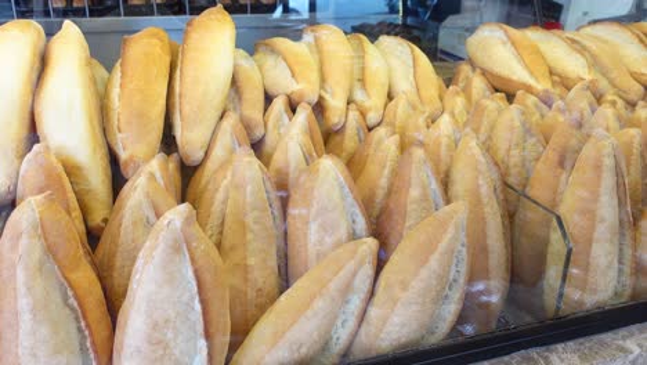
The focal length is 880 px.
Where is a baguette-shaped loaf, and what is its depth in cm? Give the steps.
Location: (76, 123)
Edge pixels: (65, 21), (98, 234)
Apparent size = √((98 - 65)² + (234 - 21)²) = 216 px
Real size ≈ 30.0 cm
Depth = focal length × real size / apparent size = 880 × 30.0 / 216 = 122.2 cm
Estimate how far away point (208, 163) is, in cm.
128.6
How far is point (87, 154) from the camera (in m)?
1.22
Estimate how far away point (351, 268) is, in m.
1.10
